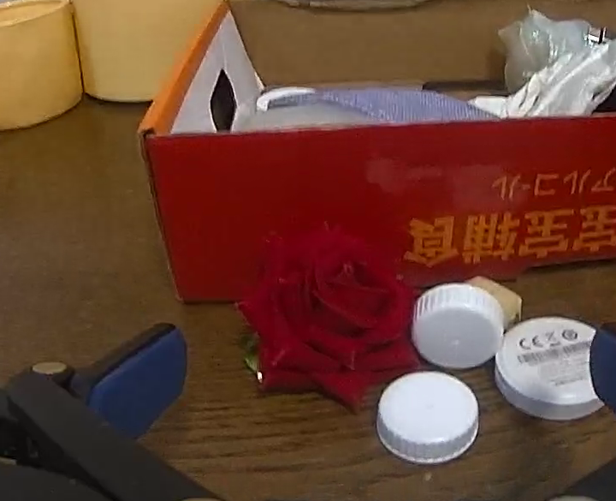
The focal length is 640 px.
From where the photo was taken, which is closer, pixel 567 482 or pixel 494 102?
pixel 567 482

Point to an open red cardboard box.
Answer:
(479, 199)

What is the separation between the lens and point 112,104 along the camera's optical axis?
447 mm

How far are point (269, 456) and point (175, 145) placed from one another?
0.336ft

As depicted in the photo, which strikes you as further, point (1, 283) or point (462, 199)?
point (1, 283)

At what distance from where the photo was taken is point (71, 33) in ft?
1.403

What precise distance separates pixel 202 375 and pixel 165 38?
283 millimetres

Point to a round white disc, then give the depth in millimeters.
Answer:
(552, 366), 190 millimeters

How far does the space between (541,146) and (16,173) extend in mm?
303

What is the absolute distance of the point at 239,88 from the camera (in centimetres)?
36.3

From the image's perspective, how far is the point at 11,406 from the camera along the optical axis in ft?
0.294

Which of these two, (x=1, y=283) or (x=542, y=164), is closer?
(x=542, y=164)

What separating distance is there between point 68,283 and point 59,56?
0.753 ft

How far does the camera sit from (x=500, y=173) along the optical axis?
0.212m

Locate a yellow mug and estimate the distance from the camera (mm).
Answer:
(8, 67), 398 mm

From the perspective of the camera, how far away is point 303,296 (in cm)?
19.8

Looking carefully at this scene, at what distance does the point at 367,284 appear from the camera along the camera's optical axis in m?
0.203

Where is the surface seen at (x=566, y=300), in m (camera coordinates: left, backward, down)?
(-0.098, -0.229, 0.021)

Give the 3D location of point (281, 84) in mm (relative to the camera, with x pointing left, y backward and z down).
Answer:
(19, -426, -112)

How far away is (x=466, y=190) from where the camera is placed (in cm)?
21.6
